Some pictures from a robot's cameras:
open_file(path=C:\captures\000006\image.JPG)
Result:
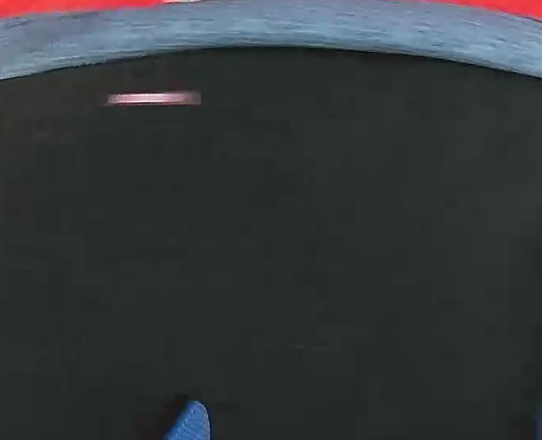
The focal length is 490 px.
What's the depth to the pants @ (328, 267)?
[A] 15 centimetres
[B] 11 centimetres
[A]
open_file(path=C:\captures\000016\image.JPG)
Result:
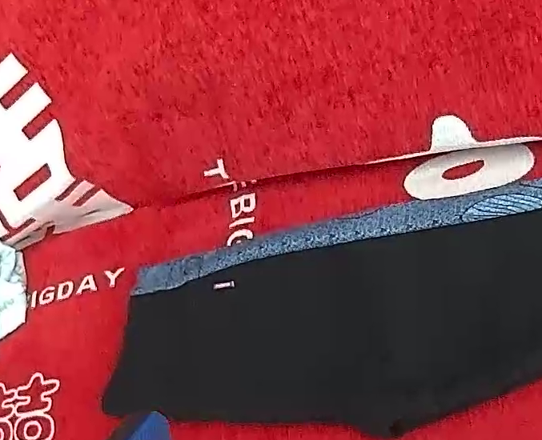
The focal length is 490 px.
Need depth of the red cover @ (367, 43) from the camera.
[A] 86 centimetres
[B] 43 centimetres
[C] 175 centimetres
[B]
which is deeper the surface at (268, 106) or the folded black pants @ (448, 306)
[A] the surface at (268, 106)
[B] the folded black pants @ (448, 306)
[A]
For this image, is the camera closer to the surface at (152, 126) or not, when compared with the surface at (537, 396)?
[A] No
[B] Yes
[A]
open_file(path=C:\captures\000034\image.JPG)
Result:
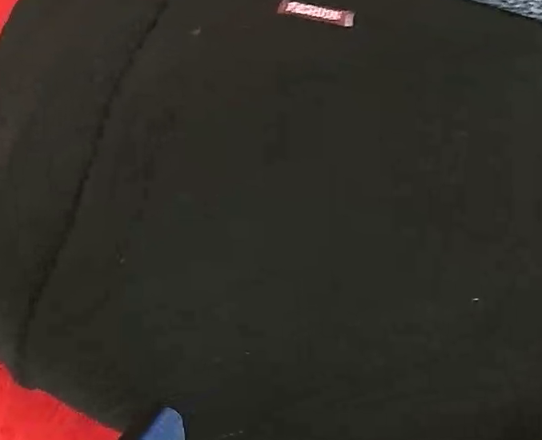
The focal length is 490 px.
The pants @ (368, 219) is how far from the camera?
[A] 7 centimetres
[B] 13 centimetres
[B]
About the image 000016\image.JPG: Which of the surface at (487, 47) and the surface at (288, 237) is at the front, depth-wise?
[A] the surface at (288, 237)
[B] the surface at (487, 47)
[B]
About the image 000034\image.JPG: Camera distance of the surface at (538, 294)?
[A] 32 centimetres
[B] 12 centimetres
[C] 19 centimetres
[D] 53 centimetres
[B]
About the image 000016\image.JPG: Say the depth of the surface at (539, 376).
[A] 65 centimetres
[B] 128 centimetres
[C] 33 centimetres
[C]
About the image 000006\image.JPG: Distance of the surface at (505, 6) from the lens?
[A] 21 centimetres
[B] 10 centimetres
[A]
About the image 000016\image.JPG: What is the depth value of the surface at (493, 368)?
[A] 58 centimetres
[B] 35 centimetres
[B]
